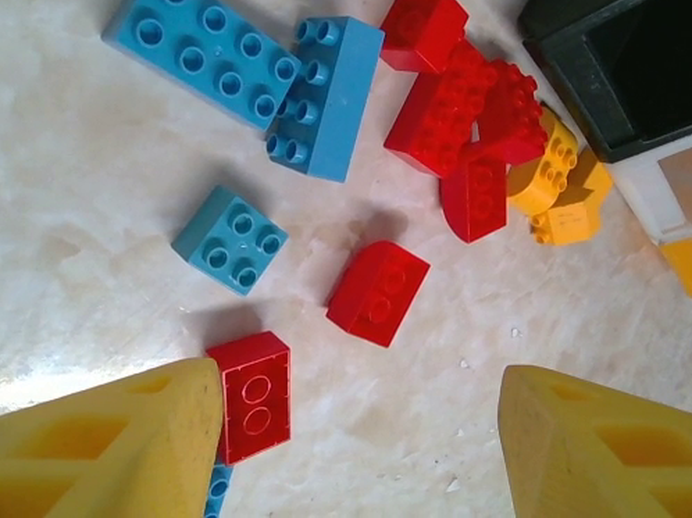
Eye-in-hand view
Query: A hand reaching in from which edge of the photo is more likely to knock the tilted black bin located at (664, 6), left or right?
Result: right
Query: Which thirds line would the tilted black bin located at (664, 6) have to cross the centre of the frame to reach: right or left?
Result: left
